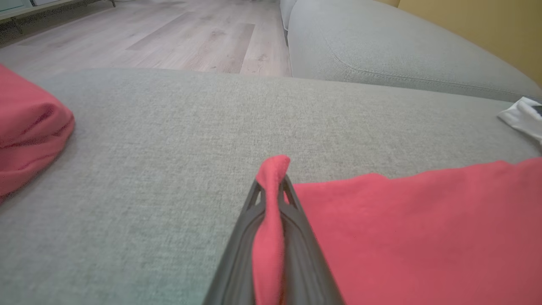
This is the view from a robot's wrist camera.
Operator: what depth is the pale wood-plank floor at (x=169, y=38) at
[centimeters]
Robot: 141.5 centimetres
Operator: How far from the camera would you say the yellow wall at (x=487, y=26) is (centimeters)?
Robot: 64.5 centimetres
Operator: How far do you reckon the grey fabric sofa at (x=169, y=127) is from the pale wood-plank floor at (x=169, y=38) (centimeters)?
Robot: 164.1 centimetres
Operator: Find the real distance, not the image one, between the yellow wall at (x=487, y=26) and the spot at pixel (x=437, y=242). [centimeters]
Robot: 97.8 centimetres
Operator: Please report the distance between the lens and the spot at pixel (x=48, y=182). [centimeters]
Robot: 11.4 centimetres
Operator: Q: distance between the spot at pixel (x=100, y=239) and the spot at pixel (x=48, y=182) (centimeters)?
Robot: 6.0 centimetres
